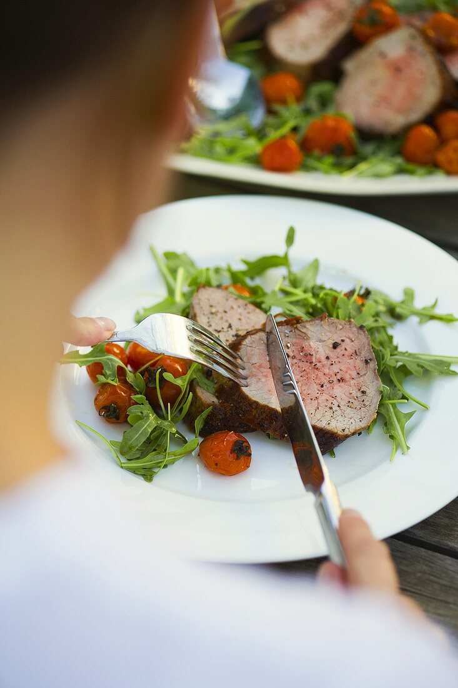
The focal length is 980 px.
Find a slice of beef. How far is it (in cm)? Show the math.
Location: (316, 376)
Endpoints: (221, 383), (378, 376)
Span in the image = sqrt((378 - 221)**2 + (383 - 376)**2) = 157 px
Real span ~ 9.2 cm
Depth = focal length * real span / span in the image = 980 * 9.2 / 157 = 57.4 cm
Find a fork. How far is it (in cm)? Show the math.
Location: (185, 343)
Endpoints: (117, 329), (244, 365)
Span in the image = sqrt((244 - 117)**2 + (365 - 329)**2) = 132 px
Real span ~ 7.5 cm
Depth = focal length * real span / span in the image = 980 * 7.5 / 132 = 55.7 cm
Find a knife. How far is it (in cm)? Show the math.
Location: (305, 443)
Endpoints: (267, 317), (343, 566)
Span in the image = sqrt((343 - 267)**2 + (566 - 317)**2) = 260 px
Real span ~ 13.2 cm
Depth = focal length * real span / span in the image = 980 * 13.2 / 260 = 49.8 cm
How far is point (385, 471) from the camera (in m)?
0.531
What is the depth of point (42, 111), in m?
0.489
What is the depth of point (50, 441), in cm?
53.4
